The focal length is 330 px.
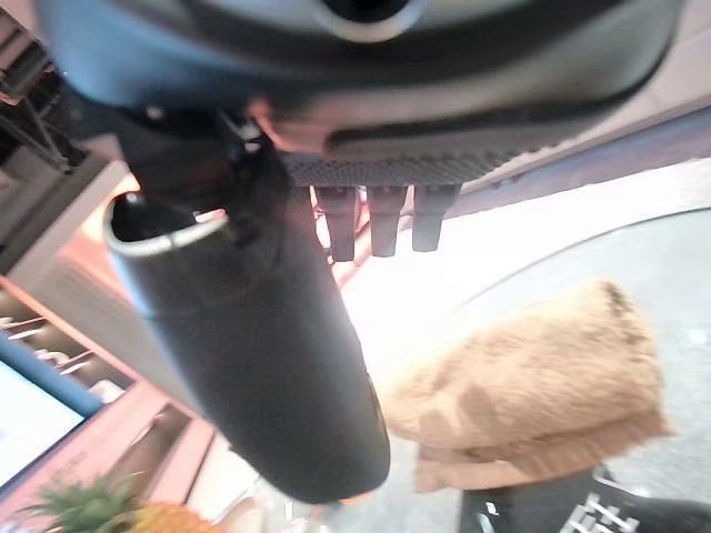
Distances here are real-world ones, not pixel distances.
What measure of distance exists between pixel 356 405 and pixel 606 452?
6.99 inches

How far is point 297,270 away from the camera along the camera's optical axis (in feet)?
0.22

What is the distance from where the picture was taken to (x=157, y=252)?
58 mm

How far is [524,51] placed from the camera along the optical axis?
43mm

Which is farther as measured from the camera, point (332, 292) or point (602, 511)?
point (602, 511)

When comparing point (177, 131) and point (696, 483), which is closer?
point (177, 131)

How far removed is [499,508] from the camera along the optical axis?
0.21m

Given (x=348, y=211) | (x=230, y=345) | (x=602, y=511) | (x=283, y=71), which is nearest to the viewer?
(x=283, y=71)

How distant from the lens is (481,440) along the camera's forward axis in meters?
0.22

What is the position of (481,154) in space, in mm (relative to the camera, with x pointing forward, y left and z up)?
(65, -25, 24)

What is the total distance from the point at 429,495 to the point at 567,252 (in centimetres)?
25.5

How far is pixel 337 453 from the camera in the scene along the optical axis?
0.09 m

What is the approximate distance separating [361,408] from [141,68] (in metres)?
0.09

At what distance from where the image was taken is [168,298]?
6.2 centimetres

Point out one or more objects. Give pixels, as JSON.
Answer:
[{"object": "cloth", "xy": [533, 389]}]

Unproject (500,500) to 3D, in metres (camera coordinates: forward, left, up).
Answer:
(0.216, -0.095, -0.145)

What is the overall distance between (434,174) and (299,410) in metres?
0.07

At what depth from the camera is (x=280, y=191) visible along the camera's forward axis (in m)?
0.06
